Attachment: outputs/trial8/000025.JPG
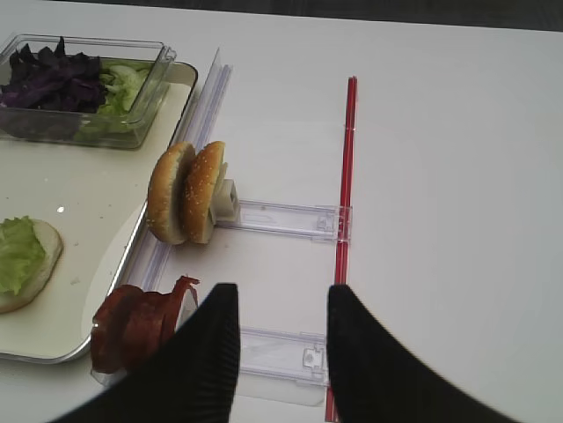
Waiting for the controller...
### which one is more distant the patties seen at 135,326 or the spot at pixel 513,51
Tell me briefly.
Looks like the spot at pixel 513,51.

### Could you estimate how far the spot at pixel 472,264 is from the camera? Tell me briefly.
Roughly 38.2 cm from the viewpoint.

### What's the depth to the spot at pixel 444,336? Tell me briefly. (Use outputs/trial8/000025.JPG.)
34.3 cm from the camera.

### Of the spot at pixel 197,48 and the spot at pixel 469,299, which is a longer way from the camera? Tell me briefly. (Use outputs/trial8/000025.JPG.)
The spot at pixel 197,48.

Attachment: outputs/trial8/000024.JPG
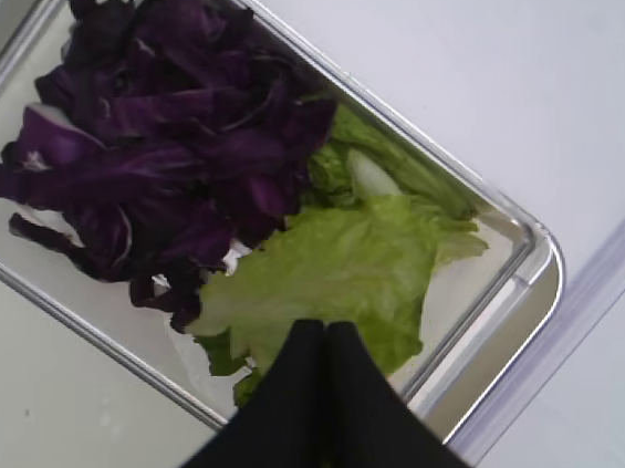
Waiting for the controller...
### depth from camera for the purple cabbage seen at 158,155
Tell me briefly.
I'd say 21.4 cm.

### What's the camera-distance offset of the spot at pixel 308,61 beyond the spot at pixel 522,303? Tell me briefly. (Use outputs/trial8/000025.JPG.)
It's 21.0 cm farther away.

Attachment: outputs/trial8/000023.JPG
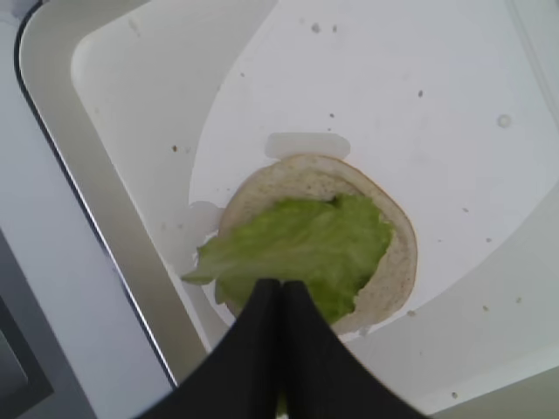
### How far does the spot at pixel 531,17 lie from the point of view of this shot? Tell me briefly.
I'd estimate 18.5 cm.

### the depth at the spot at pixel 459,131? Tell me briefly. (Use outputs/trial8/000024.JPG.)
It's roughly 24.2 cm from the lens.

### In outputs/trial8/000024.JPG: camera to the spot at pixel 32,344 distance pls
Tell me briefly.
Approximately 25.5 cm.

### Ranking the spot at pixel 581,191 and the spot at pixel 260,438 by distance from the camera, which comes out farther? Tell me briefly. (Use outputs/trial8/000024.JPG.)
The farther one is the spot at pixel 581,191.

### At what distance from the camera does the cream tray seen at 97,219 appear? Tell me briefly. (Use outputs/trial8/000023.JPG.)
Estimated at 18.6 cm.

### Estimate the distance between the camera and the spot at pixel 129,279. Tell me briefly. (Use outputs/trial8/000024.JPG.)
That's 23.5 cm.

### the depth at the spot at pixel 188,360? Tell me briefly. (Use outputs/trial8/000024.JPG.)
Estimated at 25.7 cm.

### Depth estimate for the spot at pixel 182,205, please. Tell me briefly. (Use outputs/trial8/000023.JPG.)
Roughly 20.5 cm.

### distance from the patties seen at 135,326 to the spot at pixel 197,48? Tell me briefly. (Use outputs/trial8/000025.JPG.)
It comes to 41.5 cm.

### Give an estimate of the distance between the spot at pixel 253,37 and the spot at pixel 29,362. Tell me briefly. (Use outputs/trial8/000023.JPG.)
It comes to 20.0 cm.

